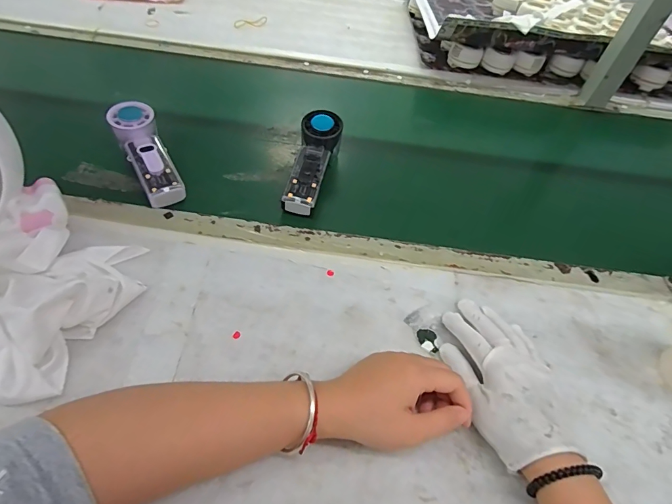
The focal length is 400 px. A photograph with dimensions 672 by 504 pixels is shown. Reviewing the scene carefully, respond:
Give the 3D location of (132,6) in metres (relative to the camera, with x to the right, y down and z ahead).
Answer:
(-0.463, -0.555, 0.847)

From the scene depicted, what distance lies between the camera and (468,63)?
808 millimetres

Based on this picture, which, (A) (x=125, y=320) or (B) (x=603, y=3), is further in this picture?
(B) (x=603, y=3)

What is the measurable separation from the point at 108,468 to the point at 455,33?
829mm

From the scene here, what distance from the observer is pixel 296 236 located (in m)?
0.49

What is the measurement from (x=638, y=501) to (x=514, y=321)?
0.556 ft

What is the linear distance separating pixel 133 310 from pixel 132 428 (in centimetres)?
14.7

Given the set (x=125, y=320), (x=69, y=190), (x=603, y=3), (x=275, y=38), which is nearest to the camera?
(x=125, y=320)

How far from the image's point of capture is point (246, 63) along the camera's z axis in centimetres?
76.1

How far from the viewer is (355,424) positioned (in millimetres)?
314

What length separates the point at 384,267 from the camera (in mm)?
467

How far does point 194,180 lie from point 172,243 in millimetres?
279

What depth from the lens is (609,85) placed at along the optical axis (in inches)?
29.93

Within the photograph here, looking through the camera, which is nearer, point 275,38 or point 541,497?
point 541,497

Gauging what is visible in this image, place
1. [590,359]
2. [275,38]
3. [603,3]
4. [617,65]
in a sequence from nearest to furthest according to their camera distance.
[590,359] → [617,65] → [275,38] → [603,3]

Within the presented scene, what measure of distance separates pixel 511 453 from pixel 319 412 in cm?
15.5

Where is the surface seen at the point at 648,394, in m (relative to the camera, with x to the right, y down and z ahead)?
(0.305, 0.138, 0.416)

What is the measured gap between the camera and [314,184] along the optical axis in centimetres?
51.4

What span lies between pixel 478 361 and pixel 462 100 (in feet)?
1.87

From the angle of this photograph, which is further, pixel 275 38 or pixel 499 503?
pixel 275 38

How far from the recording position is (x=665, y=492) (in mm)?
359

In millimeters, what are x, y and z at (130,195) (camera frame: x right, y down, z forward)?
(-268, -74, 500)

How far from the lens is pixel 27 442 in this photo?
242 mm
